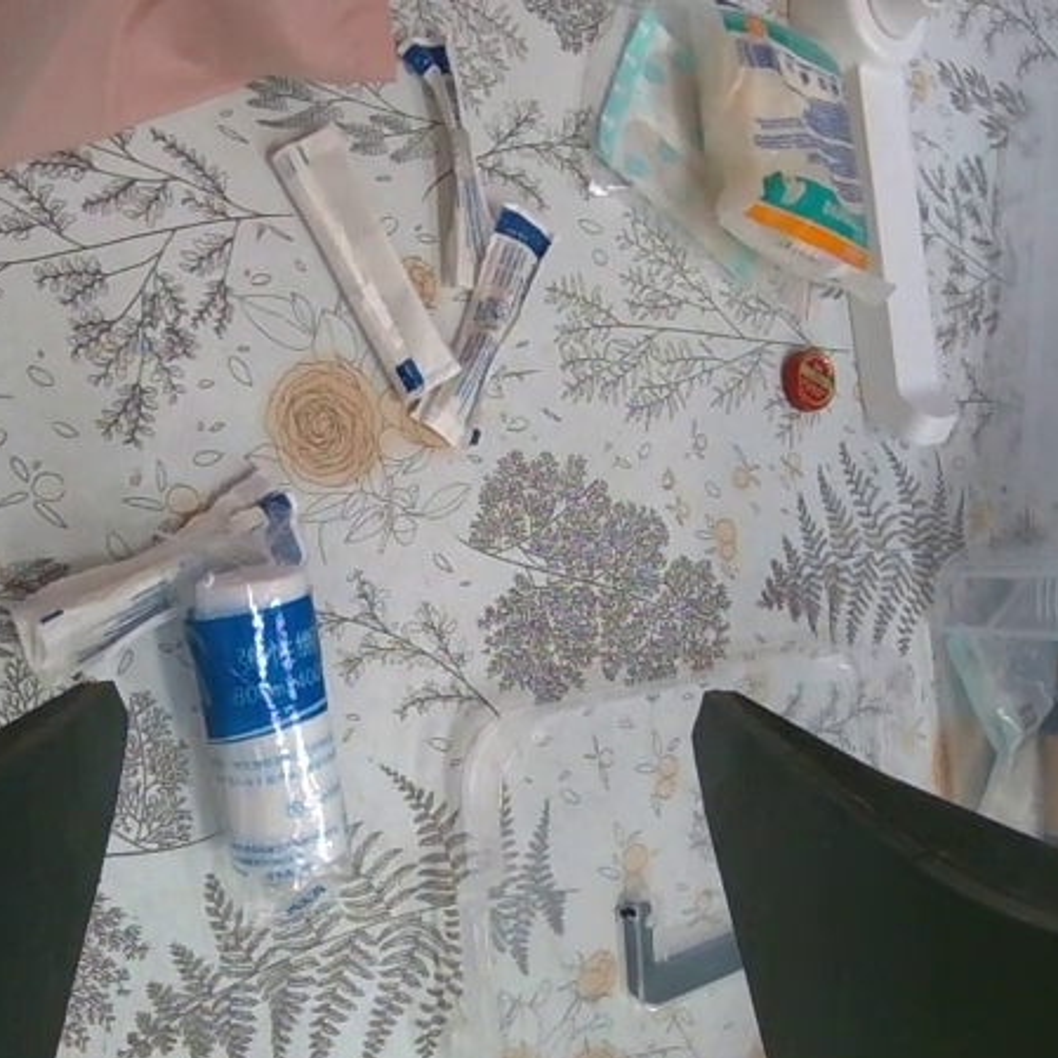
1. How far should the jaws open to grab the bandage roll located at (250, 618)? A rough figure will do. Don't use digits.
thirty-two millimetres
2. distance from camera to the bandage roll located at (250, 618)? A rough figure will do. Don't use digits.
two hundred sixty-two millimetres
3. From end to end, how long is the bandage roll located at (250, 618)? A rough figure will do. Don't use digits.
eighty-eight millimetres
